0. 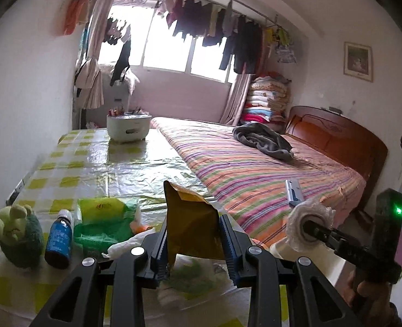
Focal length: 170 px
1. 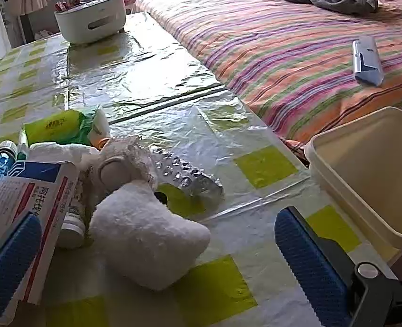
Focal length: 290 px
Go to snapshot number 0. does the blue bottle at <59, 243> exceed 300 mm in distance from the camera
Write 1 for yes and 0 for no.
0
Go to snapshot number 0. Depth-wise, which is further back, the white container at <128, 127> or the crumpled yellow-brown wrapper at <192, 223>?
The white container
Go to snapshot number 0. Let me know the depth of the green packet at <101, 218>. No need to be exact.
240 mm
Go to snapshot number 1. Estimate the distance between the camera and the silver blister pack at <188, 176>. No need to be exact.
291 mm
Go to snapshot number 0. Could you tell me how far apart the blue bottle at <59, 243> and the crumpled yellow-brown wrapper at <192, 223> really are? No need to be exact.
219 mm
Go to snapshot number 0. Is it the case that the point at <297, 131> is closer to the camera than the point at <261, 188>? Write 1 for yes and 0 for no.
0
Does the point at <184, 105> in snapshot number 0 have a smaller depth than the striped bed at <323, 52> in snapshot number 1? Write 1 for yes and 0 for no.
0
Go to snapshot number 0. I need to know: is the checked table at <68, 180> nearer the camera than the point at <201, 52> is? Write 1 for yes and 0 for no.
1
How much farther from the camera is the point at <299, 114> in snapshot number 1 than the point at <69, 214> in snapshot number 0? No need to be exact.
182 mm
